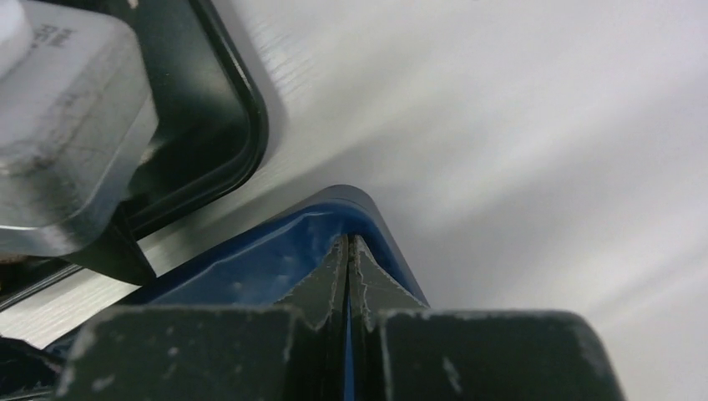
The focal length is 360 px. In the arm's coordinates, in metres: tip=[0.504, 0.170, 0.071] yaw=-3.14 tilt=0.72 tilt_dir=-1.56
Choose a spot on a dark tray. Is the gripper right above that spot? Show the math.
Dark tray: pixel (202, 156)
Going straight down, the gripper lands at: (349, 212)
Error right in the picture ~ -0.086 m
Error up in the picture ~ 0.033 m
Picture right, in the arm's axes = (cos(yaw), sin(yaw)) = (cos(-3.14), sin(-3.14)) = (-1.000, -0.002)
Picture up, in the arm's axes = (-sin(yaw), cos(yaw)) = (0.002, -1.000)
Move = error right * picture right + error up * picture up = -0.086 * (-1.000, -0.002) + 0.033 * (0.002, -1.000) = (0.086, -0.033) m
Goal = tip + move = (0.504, 0.170) + (0.086, -0.033) = (0.590, 0.137) m
Length of the move = sqrt(0.086**2 + (-0.033)**2) = 0.092 m
Lined up (within 0.02 m)? 0.092 >= 0.02, so no
